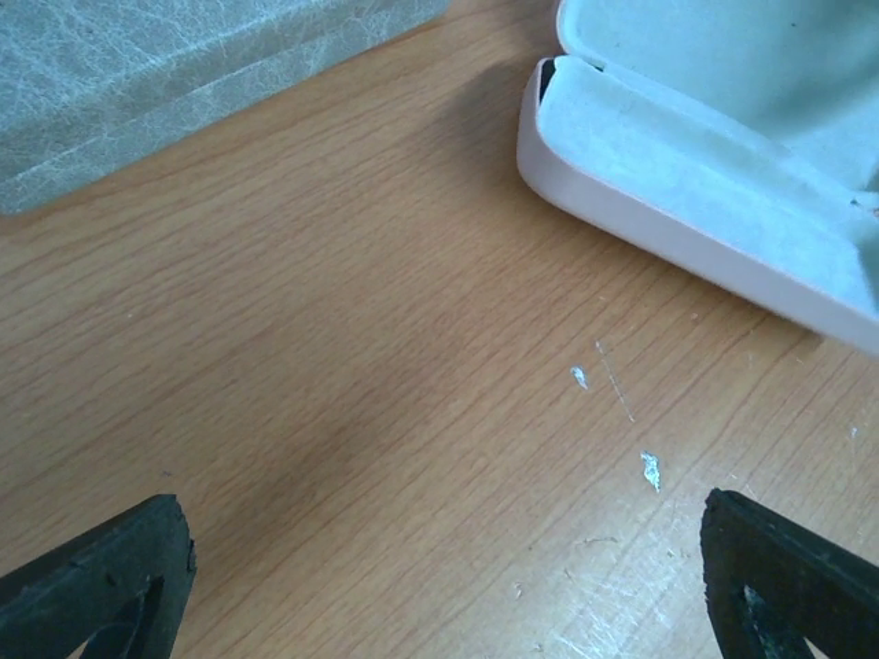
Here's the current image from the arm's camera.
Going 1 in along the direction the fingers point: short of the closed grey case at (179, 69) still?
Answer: yes
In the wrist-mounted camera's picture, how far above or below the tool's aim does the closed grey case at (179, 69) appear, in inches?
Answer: Jog 3.0 in up.
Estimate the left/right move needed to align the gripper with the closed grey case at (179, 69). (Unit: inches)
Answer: 2.5 in to the left, more or less.
